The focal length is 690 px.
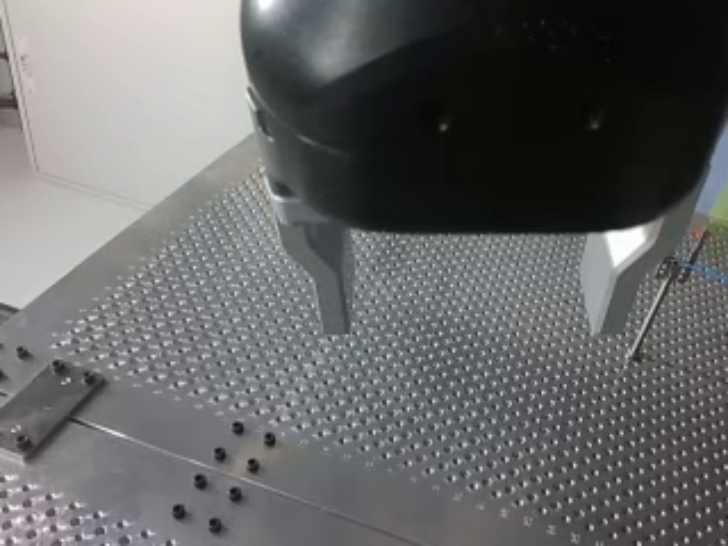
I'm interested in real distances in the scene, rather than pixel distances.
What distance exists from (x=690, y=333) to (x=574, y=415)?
0.230 metres

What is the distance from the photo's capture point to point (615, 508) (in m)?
0.575

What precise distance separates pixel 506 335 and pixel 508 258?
6.12 inches

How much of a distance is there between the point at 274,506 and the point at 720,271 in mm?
690

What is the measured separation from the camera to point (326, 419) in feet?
2.043

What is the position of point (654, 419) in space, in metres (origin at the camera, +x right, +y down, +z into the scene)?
(0.289, 0.146, 0.667)

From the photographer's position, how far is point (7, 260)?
1.815m

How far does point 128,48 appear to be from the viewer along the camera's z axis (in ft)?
5.835

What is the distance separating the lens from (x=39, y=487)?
539 mm

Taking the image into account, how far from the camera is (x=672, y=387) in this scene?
2.322ft

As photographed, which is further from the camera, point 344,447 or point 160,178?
point 160,178

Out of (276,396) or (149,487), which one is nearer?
(149,487)

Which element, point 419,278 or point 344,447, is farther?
point 419,278

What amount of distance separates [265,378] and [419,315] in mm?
194

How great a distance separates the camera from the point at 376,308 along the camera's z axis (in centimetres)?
76.1

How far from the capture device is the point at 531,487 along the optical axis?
58.4 centimetres

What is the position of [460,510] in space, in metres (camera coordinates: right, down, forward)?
(0.079, 0.195, 0.558)
